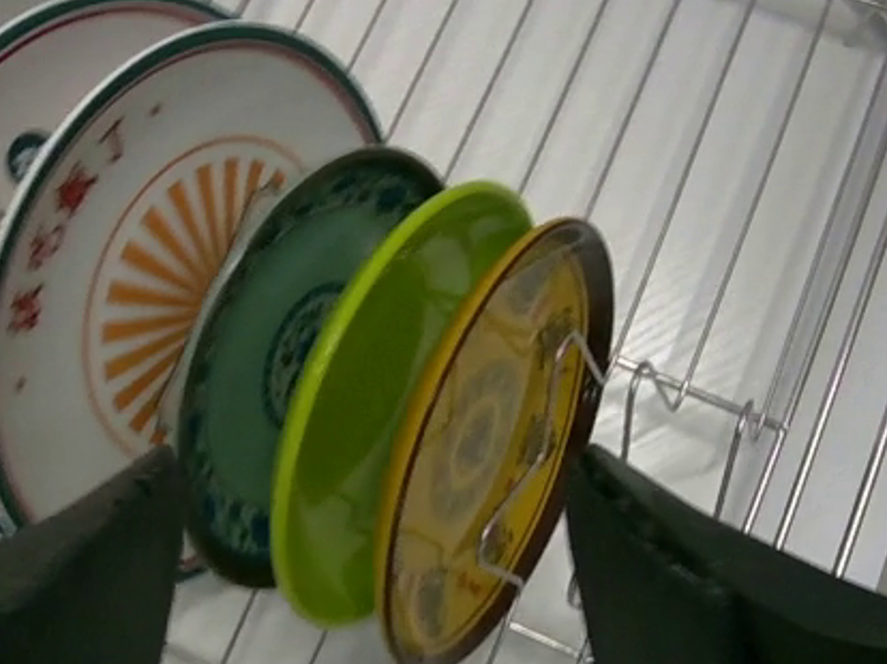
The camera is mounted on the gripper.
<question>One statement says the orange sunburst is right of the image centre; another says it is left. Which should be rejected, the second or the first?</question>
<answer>The first</answer>
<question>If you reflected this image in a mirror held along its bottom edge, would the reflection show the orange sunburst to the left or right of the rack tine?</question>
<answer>Left</answer>
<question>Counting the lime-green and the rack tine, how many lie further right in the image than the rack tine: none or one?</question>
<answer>None</answer>
